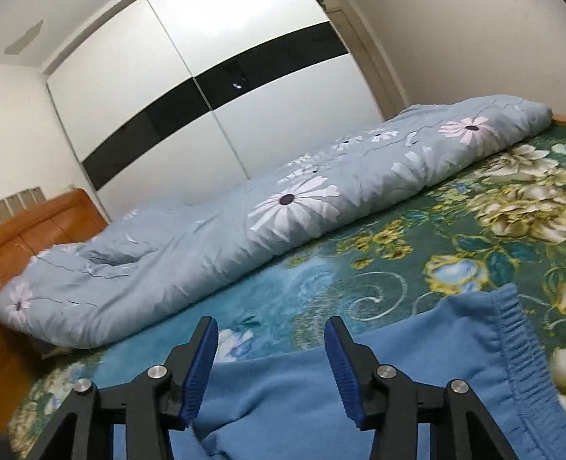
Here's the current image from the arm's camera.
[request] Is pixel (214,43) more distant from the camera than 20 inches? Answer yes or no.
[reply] Yes
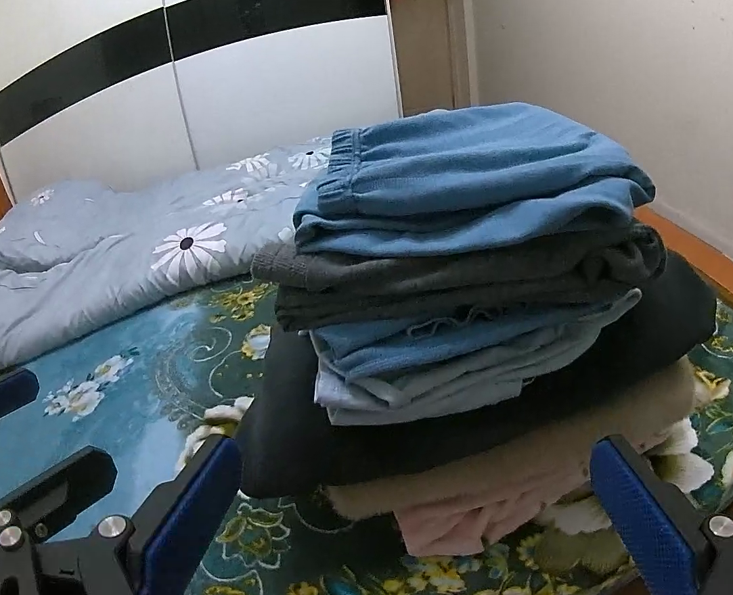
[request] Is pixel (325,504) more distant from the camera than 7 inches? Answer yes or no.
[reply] Yes
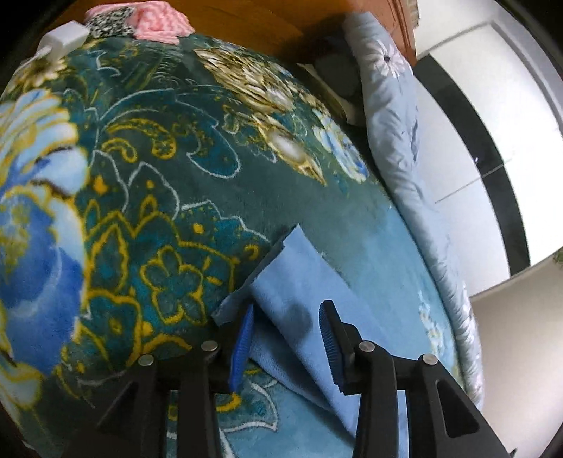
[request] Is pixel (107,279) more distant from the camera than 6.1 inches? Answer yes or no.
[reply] No
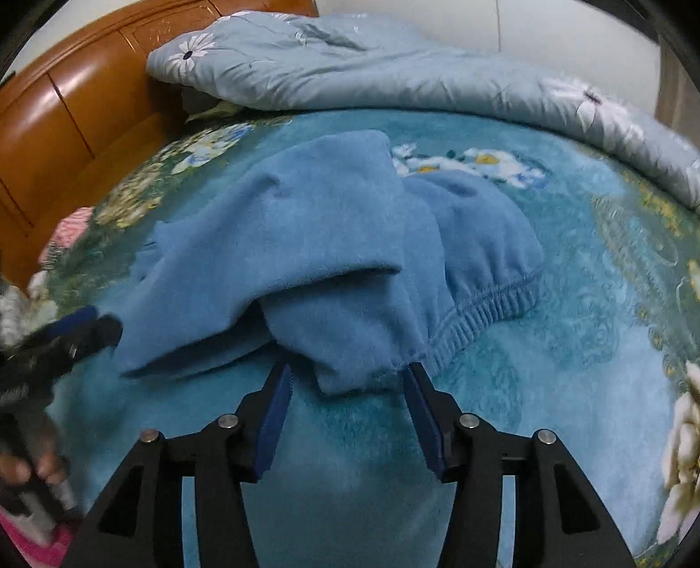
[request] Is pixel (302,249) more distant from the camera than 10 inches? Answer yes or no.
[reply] No
